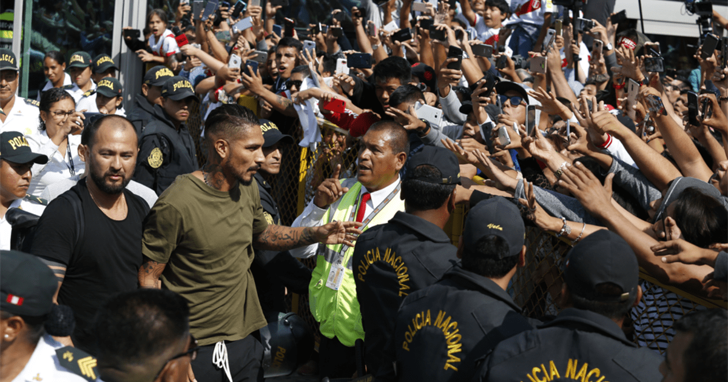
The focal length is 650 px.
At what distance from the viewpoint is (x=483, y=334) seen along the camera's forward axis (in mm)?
2527

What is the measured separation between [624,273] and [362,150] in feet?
7.38

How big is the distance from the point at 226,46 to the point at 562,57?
5455mm

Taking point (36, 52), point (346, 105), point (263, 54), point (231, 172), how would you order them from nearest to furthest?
point (231, 172) < point (346, 105) < point (263, 54) < point (36, 52)

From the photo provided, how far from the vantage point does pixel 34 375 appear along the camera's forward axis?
7.41ft

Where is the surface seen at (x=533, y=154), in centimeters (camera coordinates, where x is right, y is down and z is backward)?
(99, -21, -383)

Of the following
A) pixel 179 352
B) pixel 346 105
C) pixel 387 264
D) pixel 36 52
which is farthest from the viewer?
pixel 36 52

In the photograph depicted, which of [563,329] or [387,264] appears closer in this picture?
[563,329]

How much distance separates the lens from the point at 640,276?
2.98 meters

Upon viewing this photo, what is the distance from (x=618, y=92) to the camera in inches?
256

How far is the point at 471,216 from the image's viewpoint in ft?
8.93

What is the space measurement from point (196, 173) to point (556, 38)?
15.9 feet

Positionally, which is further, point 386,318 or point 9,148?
point 9,148

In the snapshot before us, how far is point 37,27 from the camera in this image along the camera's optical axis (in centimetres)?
1309

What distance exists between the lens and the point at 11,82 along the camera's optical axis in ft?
24.0

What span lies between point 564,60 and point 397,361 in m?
6.29

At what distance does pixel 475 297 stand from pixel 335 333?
1673 millimetres

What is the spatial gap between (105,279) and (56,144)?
3036 millimetres

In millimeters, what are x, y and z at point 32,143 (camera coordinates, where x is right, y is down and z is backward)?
(-2713, -390, -5340)

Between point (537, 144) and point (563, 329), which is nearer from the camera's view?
point (563, 329)

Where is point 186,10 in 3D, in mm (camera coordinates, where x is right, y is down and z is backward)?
(-3518, -3579, -12938)

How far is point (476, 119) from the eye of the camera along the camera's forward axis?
5.36 meters

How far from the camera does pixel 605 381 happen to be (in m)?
2.10
